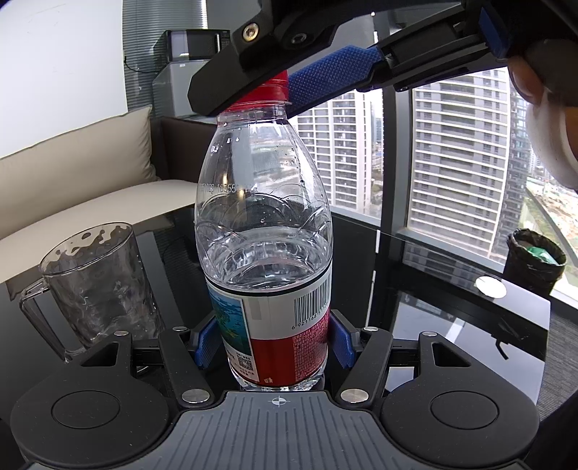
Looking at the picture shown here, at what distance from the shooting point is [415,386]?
61 millimetres

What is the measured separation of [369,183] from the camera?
4.140 ft

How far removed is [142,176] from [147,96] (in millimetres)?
969

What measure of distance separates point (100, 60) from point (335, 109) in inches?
58.95

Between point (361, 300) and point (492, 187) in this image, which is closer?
point (361, 300)

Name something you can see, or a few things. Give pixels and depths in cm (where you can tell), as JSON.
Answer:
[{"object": "black glass table", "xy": [451, 300]}, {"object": "cap", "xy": [267, 92], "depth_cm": 9.1}, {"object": "empty glass mug", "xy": [97, 285]}, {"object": "black bin", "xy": [534, 260]}, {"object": "clear water bottle", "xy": [265, 231]}]

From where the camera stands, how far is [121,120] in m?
1.017

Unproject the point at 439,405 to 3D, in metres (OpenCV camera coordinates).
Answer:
(0.040, 0.039, 0.051)

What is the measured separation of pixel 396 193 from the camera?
1.079 m

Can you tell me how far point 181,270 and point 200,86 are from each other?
272 millimetres

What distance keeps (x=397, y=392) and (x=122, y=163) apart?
135.8cm

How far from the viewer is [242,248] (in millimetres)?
101

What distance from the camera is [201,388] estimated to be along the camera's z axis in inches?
2.63

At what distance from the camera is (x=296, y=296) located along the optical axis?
10.6 centimetres

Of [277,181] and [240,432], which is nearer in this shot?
[240,432]

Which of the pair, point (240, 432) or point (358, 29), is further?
point (358, 29)

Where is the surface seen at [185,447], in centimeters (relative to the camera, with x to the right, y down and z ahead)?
(-2.1, 4.3, 4.4)

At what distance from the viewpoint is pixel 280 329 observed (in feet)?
0.361
